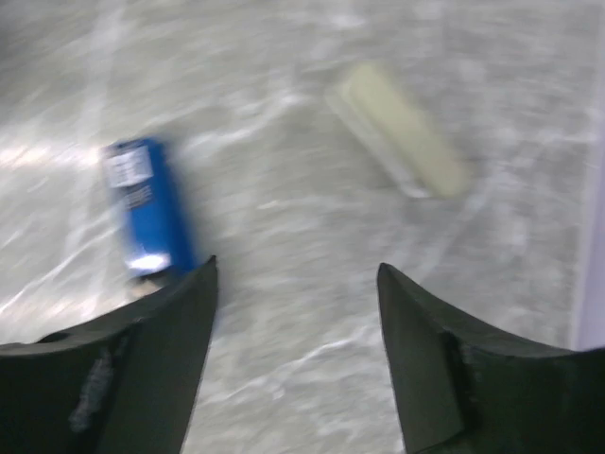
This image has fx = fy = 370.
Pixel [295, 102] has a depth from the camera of 26.3 centimeters.
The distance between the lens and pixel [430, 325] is 8.6 centimeters.
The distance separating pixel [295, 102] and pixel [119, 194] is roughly 13.1 centimeters.
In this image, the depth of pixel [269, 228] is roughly 27.5 centimeters.
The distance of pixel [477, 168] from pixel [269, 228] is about 16.8 centimeters.
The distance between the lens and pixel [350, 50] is 26.2 centimeters.
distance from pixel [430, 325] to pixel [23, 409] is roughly 7.7 centimeters
